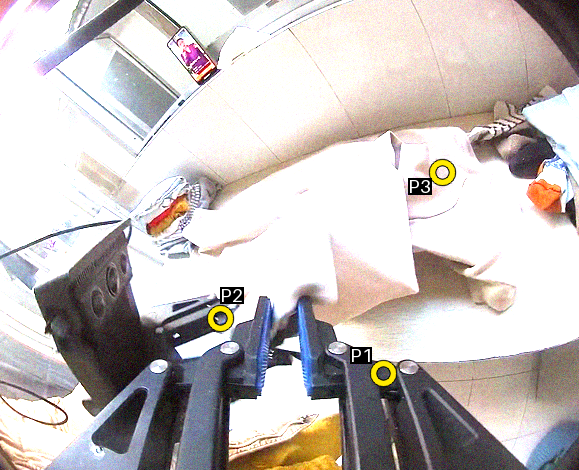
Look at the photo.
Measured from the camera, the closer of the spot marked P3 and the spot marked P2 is the spot marked P2.
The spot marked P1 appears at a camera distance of 65 millimetres.
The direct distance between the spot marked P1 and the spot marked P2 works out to 139 millimetres.
